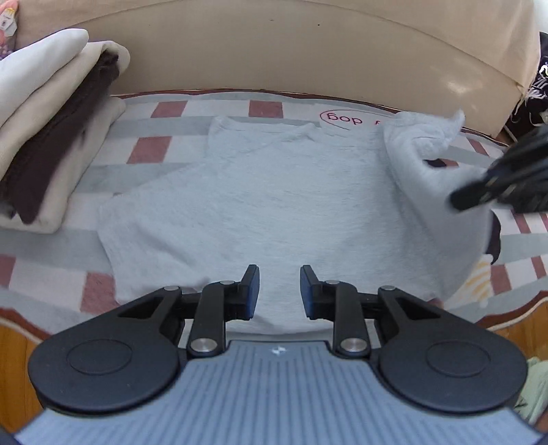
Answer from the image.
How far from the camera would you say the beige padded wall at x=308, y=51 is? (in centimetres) 44.4 cm
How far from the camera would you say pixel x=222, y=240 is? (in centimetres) 31.3 cm
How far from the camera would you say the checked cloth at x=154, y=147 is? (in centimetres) 39.3 cm
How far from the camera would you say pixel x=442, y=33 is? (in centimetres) 35.7 cm
